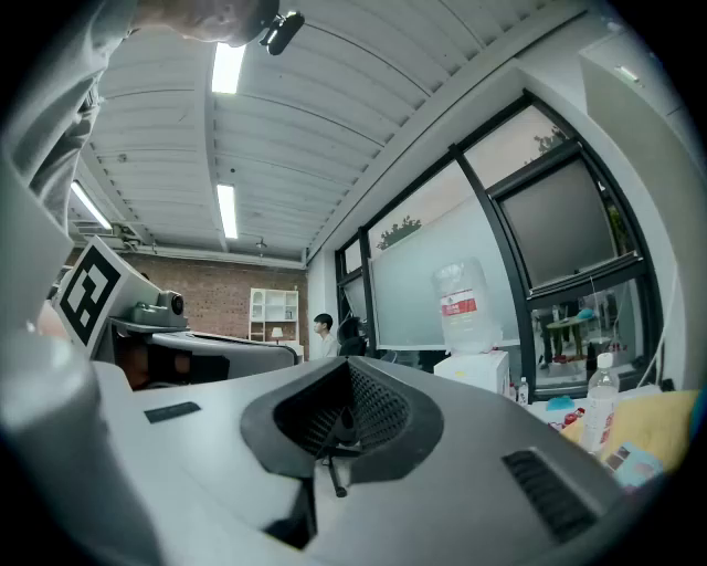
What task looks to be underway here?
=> Unclear; possibly handling or setting up grippers
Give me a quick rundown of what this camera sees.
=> It's a fisheye view of an indoor room with a white ribbed ceiling, strip lights and a brick wall at the back. A grey device body with a dark recess fills the foreground, and a black-and-white marker is on the left. Dark-framed windows run along the right, with a table of assorted items below them and a person in the background.
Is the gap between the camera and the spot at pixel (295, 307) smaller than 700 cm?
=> Yes
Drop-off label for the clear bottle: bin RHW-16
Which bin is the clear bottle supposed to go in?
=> RHW-16
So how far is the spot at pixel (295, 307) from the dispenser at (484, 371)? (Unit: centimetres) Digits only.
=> 344
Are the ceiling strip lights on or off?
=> On
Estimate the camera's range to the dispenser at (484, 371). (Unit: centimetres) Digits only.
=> 50
